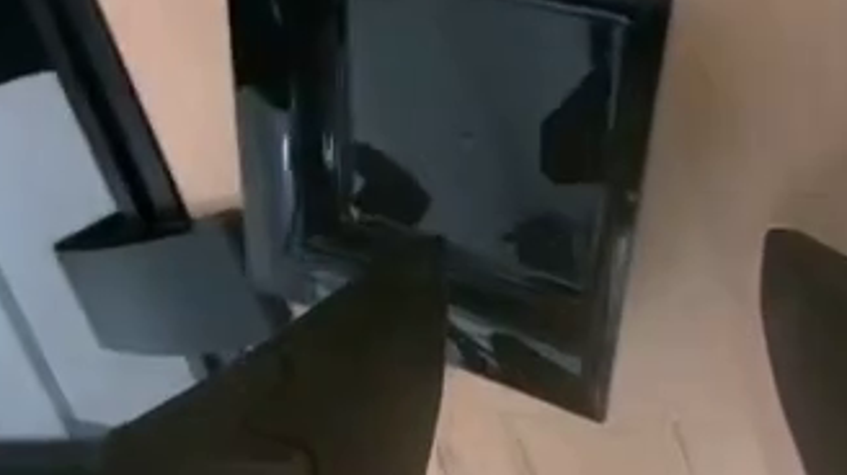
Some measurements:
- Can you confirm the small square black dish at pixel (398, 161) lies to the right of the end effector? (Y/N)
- N
